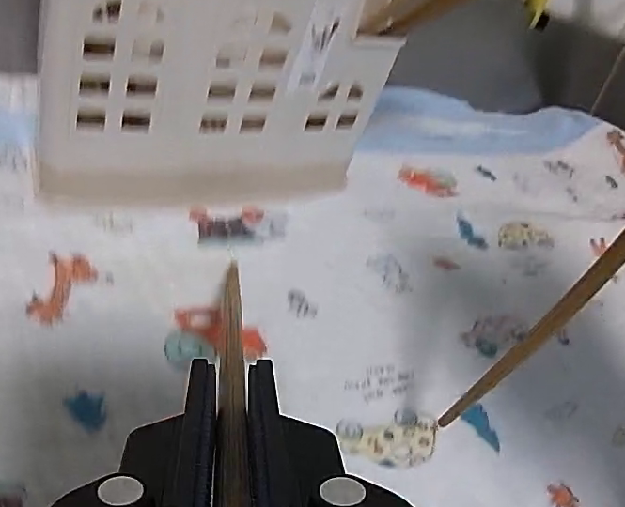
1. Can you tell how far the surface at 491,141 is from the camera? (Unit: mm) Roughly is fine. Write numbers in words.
five hundred four millimetres
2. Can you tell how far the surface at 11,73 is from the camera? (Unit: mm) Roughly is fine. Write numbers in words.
three hundred twenty-six millimetres
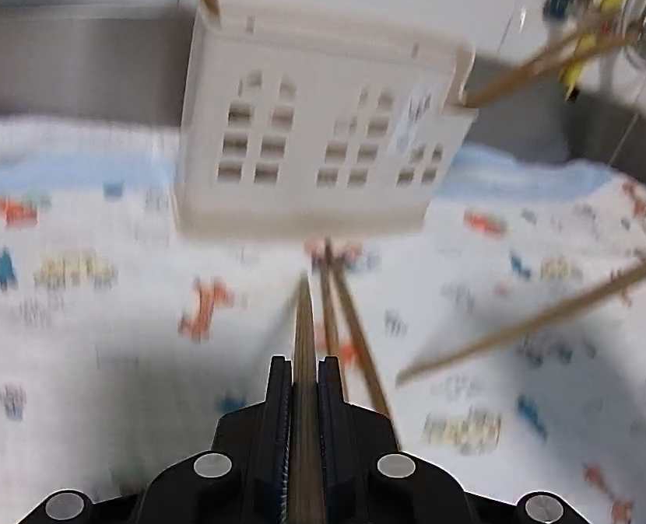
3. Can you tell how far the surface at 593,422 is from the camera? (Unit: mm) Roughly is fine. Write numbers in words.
two hundred seventy-three millimetres
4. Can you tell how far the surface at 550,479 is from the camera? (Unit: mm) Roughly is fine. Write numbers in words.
two hundred thirty-four millimetres
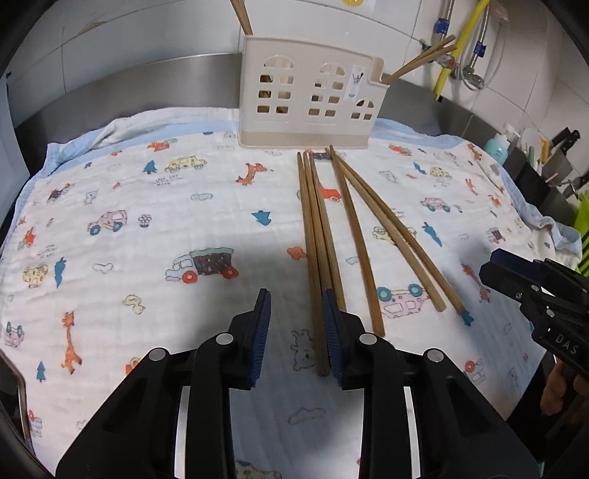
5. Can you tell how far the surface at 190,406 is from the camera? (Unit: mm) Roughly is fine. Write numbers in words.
forty-five millimetres
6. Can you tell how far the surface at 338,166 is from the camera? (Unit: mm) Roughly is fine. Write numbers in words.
two hundred fifty-six millimetres
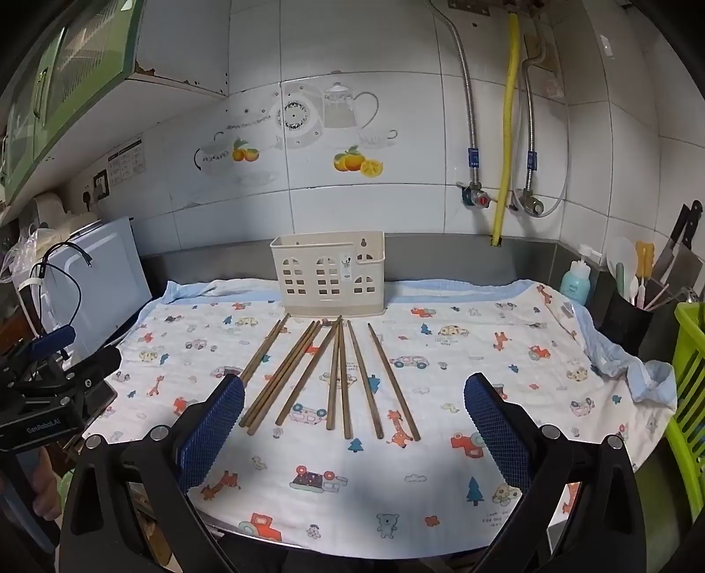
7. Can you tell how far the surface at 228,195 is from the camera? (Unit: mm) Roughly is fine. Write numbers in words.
five hundred forty-five millimetres
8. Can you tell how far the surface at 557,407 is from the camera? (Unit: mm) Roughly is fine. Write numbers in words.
two hundred sixty-five millimetres
